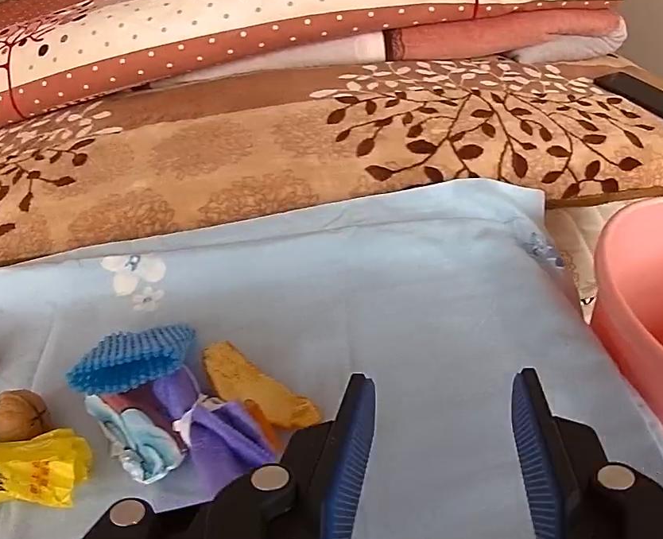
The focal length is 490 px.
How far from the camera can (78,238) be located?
1.256 ft

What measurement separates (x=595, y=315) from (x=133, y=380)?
253 millimetres

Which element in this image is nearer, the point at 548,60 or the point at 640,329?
the point at 640,329

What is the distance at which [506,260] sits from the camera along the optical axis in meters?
0.31

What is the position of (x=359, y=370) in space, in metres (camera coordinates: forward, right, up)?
(0.260, 0.014, -0.054)

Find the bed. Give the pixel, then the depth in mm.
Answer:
(250, 157), 431 mm

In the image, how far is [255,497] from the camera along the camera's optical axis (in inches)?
3.04

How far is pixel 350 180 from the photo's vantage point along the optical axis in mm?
410

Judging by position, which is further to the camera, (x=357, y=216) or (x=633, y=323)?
(x=357, y=216)

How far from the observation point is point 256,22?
518 millimetres

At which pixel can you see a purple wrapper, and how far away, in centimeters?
(210,428), 19.2 centimeters

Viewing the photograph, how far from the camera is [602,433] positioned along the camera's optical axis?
0.20 meters

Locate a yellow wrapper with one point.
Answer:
(12, 467)

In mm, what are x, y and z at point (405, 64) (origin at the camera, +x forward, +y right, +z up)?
(584, 86, 262)

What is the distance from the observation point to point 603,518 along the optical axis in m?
0.06

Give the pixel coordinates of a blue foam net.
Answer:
[132, 359]

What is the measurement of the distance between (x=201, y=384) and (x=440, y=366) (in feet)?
0.42

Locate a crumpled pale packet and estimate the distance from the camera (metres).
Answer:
(138,439), 0.210 metres

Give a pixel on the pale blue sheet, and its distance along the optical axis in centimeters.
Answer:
(425,309), 29.0 centimeters

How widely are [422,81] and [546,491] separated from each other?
0.52 m

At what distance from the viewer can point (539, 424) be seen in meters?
0.09

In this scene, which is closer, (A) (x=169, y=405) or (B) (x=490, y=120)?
(A) (x=169, y=405)

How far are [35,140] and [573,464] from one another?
2.047 ft
